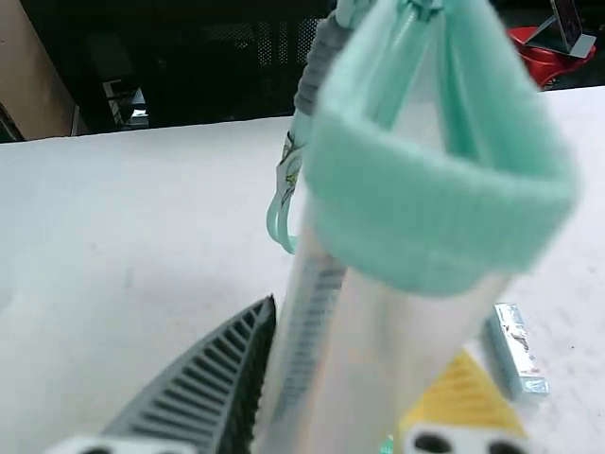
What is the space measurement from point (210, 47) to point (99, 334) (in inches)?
15.86

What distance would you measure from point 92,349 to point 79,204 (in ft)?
0.468

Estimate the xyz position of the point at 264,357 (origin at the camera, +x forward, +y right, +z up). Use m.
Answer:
(0.110, -0.010, -0.033)

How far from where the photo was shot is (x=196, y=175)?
38.4cm

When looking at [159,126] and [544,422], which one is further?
[159,126]

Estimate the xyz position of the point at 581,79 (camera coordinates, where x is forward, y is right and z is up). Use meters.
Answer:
(1.420, 0.925, 0.494)

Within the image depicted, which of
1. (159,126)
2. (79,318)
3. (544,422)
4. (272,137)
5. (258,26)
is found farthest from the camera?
(159,126)

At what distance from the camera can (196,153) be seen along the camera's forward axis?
1.339 ft

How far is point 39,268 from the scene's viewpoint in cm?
30.4

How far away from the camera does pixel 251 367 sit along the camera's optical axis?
101 mm

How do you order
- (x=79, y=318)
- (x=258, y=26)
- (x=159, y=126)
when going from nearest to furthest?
(x=79, y=318)
(x=258, y=26)
(x=159, y=126)

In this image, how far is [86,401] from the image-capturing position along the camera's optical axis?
9.32 inches

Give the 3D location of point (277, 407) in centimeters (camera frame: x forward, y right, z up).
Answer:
(9.7, -0.6, -4.1)

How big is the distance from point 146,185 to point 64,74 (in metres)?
1.147

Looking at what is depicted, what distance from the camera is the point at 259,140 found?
42.7cm

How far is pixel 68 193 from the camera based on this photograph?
0.363 m

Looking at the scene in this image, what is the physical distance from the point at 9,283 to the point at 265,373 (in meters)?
0.271

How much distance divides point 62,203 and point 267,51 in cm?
32.4

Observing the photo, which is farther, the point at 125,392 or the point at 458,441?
the point at 125,392

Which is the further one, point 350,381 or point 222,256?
point 222,256

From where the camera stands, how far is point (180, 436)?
7.7 cm

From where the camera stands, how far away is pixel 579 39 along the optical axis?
1405mm

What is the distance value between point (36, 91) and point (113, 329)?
1.035m
